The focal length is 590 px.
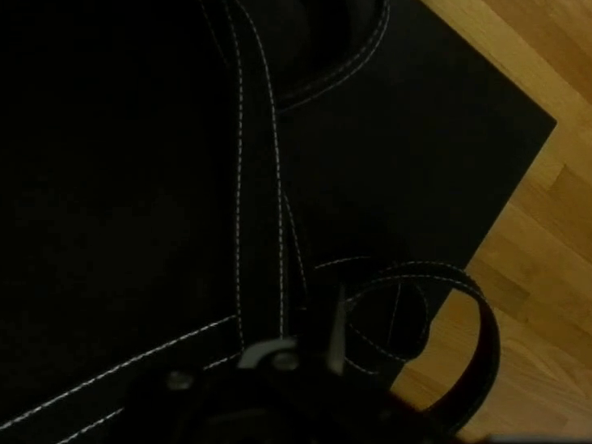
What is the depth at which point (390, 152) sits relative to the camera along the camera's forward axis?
433 millimetres

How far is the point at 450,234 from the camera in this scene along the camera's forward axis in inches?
18.07

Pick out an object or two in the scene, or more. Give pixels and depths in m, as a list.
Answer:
- bag (69, 150): 0.359 m

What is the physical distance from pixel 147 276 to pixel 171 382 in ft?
0.927

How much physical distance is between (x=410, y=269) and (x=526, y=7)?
28.01 inches

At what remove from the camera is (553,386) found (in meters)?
1.079

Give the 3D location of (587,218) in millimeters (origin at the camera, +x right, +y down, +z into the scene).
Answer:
(539, -7, 1034)

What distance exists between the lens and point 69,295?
37.2cm

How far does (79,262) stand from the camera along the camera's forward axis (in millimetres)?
370

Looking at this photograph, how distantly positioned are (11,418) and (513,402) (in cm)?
91.6

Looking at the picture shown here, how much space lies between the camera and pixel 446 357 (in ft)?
3.278

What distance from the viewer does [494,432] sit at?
105.3cm

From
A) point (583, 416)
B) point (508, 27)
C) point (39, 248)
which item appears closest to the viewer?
point (39, 248)

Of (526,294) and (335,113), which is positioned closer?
(335,113)

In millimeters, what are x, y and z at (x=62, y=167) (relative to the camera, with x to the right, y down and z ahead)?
(-128, -30, 359)

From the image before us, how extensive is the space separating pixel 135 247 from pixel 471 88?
0.268 m

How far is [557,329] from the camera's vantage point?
106.1 centimetres
